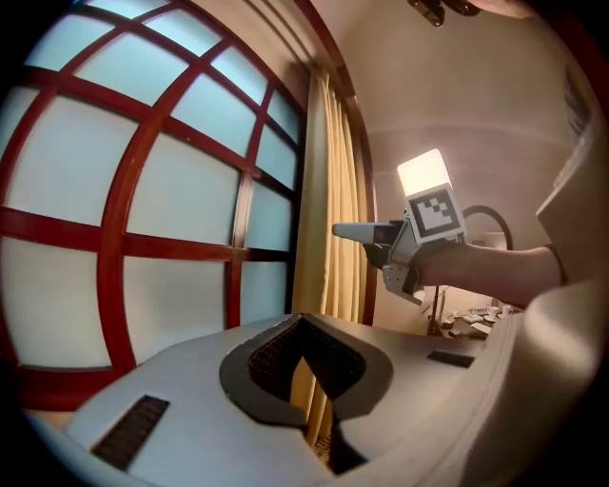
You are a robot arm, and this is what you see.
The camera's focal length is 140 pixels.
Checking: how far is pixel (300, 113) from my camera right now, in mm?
approx. 657 millimeters
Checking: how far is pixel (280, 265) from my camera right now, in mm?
approx. 528 millimeters
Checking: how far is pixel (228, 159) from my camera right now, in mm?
approx. 341 millimeters
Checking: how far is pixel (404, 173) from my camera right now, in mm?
approx. 749 millimeters
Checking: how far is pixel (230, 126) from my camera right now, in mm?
approx. 332 millimeters
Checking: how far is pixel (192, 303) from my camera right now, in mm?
approx. 257 millimeters
